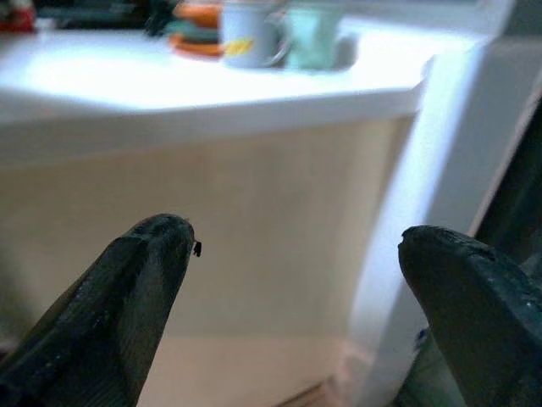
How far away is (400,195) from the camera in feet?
1.612

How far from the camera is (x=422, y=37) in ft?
1.397

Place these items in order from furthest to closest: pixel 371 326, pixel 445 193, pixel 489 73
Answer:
pixel 371 326 > pixel 445 193 > pixel 489 73

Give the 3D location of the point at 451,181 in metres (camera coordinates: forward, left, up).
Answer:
(0.473, -0.250, 0.026)

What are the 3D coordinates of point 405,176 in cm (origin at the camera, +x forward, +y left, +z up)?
(47.7, -18.6, 3.2)

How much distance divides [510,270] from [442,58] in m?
0.404

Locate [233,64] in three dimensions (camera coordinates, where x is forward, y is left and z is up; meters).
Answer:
(0.452, 0.051, 0.179)

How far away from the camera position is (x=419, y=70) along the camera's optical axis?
0.420 metres

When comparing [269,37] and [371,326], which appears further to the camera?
[371,326]

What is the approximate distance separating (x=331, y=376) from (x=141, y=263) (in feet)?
2.757

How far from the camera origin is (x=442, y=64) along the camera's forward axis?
0.397 m

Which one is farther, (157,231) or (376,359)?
(376,359)

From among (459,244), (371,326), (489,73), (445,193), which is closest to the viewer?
(459,244)

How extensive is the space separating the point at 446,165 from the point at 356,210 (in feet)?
0.476

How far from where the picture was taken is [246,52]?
44.1 cm

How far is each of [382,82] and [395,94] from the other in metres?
0.023

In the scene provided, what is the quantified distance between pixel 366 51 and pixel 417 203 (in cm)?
22.5

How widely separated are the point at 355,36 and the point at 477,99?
0.627 feet

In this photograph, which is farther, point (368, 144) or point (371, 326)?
point (371, 326)

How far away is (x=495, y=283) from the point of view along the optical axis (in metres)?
0.066

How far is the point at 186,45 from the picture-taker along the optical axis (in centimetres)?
51.1

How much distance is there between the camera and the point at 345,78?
0.437 meters

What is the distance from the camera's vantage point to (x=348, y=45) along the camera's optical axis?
49.7 centimetres
